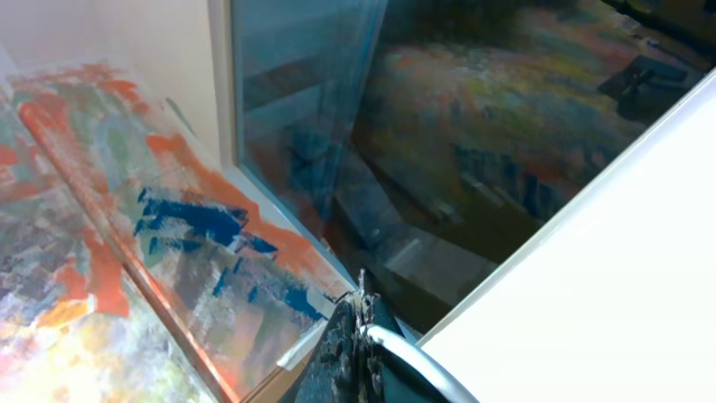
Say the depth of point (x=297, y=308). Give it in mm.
~1112 millimetres
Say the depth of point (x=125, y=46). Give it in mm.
~1618 millimetres
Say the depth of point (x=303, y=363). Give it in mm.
~1018 millimetres
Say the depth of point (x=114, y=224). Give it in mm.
~1170 millimetres
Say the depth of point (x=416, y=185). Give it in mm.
~1557 millimetres
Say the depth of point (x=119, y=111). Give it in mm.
~1492 millimetres
